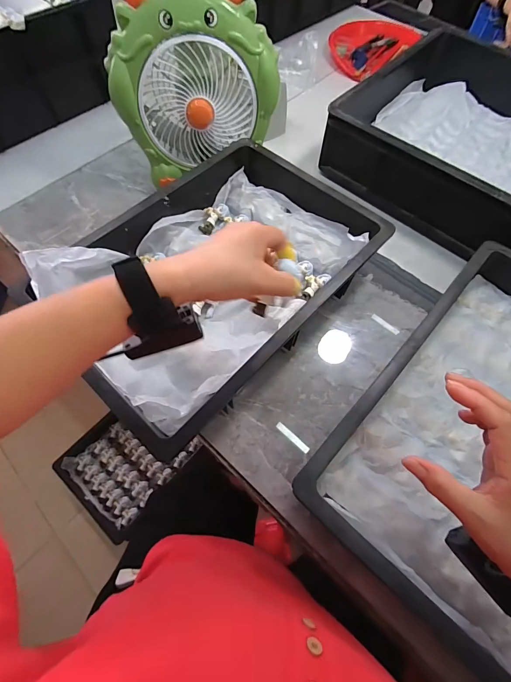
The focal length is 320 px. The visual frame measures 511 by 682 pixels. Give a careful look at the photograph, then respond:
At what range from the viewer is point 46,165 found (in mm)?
678

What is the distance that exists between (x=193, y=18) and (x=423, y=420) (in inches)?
23.46

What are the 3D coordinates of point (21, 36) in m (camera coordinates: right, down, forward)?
(-0.398, -0.517, 0.548)

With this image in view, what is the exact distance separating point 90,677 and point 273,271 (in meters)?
0.272

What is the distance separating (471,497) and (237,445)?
0.846 ft

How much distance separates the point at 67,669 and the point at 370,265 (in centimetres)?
57.7

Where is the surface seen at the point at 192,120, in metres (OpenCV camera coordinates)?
(-0.098, -0.345, 0.504)

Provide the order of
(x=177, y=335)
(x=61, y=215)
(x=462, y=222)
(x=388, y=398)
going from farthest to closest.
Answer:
1. (x=61, y=215)
2. (x=462, y=222)
3. (x=388, y=398)
4. (x=177, y=335)

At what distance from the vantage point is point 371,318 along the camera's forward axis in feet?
1.651

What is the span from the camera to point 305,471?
33.2 cm

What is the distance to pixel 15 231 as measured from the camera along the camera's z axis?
22.06 inches

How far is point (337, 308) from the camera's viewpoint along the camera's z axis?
1.682 feet

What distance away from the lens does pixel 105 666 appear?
6.85 inches

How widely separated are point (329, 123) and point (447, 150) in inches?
10.03

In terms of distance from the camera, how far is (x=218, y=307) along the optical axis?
0.491 metres

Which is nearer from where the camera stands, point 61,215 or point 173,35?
point 173,35

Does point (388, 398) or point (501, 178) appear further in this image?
point (501, 178)

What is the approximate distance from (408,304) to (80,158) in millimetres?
725

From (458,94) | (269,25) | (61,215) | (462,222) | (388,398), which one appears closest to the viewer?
(388,398)

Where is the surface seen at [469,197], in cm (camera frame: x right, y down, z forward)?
(32.5, -21.8, 49.0)

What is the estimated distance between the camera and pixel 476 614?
0.318 metres

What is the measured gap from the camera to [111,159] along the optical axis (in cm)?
65.4

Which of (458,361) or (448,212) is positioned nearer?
(458,361)
